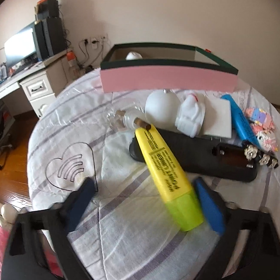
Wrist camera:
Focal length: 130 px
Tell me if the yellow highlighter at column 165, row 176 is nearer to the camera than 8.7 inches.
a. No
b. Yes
b
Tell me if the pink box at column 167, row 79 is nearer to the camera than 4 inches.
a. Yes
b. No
b
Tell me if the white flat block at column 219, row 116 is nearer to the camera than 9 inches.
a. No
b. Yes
b
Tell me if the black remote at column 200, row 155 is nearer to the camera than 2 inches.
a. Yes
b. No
b
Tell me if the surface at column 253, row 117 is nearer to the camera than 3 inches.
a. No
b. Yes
a
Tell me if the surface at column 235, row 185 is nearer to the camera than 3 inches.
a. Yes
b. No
b
